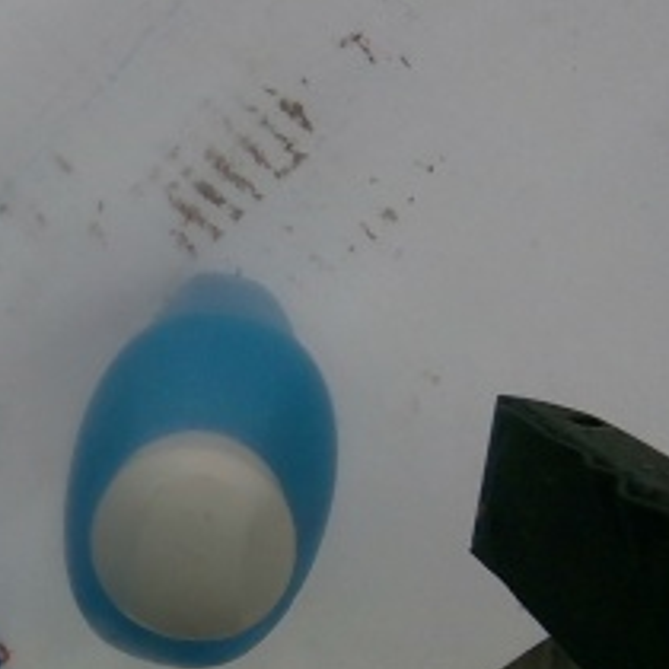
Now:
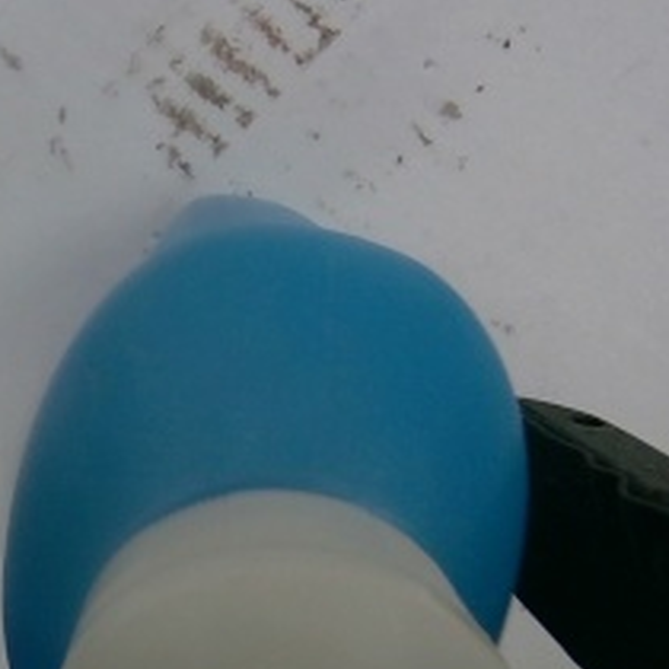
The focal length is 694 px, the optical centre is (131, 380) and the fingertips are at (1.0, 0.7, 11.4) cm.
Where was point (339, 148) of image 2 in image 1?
[306, 238]
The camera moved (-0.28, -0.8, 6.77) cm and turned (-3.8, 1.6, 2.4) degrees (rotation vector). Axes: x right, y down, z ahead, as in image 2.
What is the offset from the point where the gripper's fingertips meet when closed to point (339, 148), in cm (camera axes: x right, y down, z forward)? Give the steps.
Match in image 1: (306, 238)
Lens distortion: small
Without the rotation = (306, 238) rotated by (3.8, -1.6, -2.4) degrees = (281, 184)
Disparity in x = 281 - 339 = -58 px
Pixels from centre = 281 - 131 = 150 px
Depth = (focal length · move right - pixels from centre · move ahead) / disparity = (694 · (-0.28) - 150 · 6.77) / (-58) = (-194.32 - 1015.5) / (-58) = -1209.82 / (-58) = 20.9 cm
Right of the camera = (x - centre x) · depth / focal length = (339 - 131) · 20.9 / 694 = 6.3 cm
Down from the camera = (y - centre y) · depth / focal length = (148 - 380) · 20.9 / 694 = -7.0 cm
Offset = (right, down, depth) - fingertips = (6.3, -7.0, 20.9) - (1.0, 0.7, 11.4) = (5.3, -7.7, 9.5) cm
Would closing now pinch that exact spot? no
